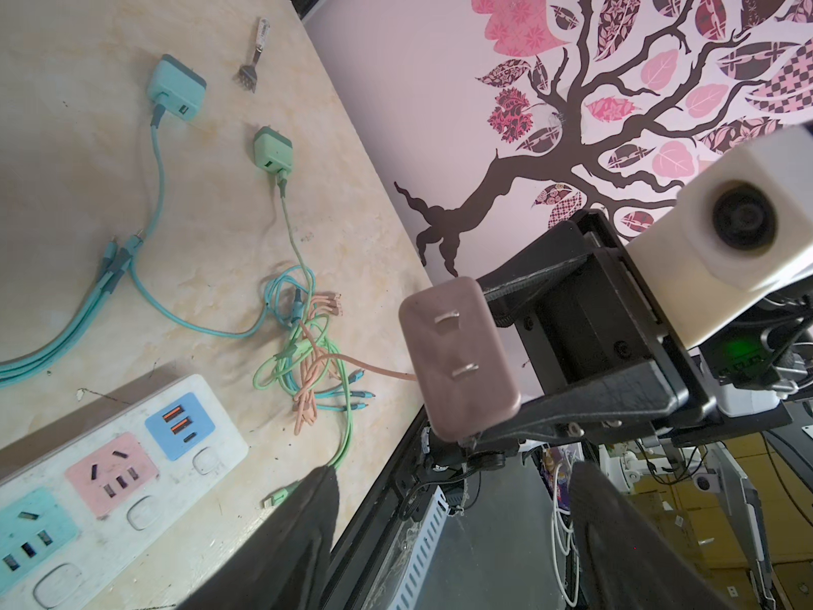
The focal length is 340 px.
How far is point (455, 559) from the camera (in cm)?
48.6
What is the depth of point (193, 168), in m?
0.361
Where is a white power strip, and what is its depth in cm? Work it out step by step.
Pixel: (58, 528)
Edge pixels: (57, 449), (127, 565)
Size in pixels = sqrt((127 - 57)**2 + (565 - 449)**2) = 135 px
Real size ~ 7.7 cm
Depth = focal length * real size / size in pixels = 340 * 7.7 / 135 = 19.4 cm
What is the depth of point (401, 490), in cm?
43.8
